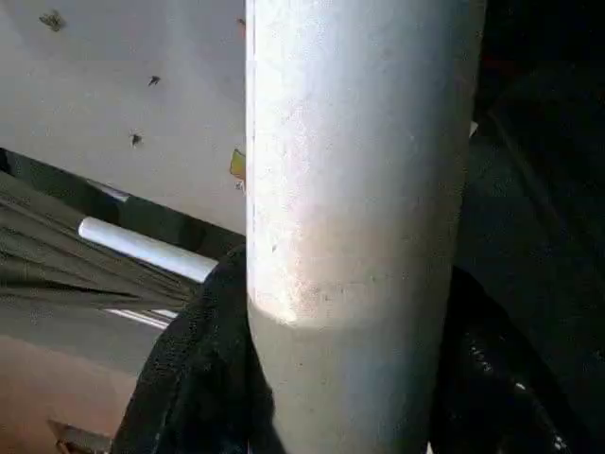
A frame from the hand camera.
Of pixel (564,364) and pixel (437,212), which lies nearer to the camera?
pixel (437,212)
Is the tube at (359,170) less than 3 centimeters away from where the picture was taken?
no
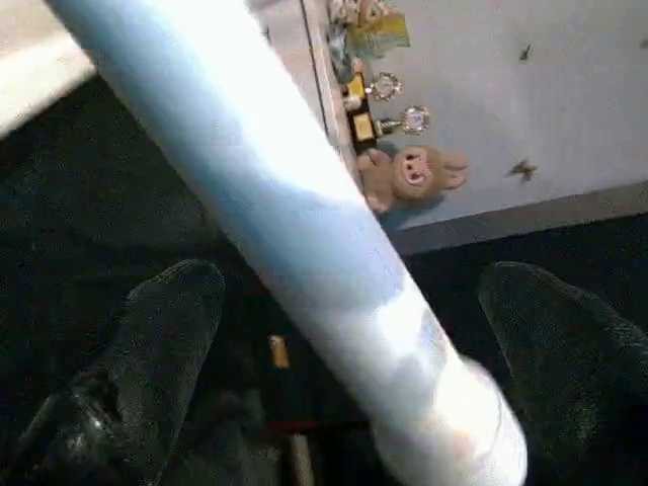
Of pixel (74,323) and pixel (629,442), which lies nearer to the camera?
pixel (629,442)
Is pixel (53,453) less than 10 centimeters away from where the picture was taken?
yes
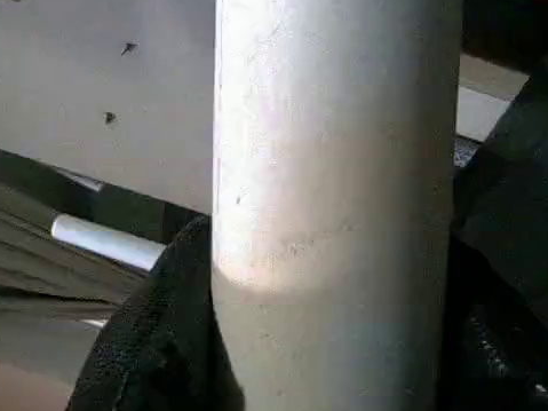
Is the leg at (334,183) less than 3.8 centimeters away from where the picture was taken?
no
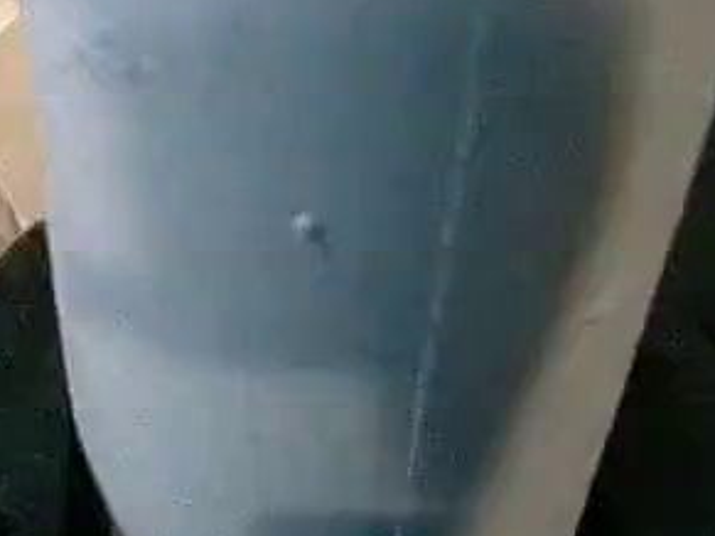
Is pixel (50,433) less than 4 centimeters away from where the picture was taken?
no
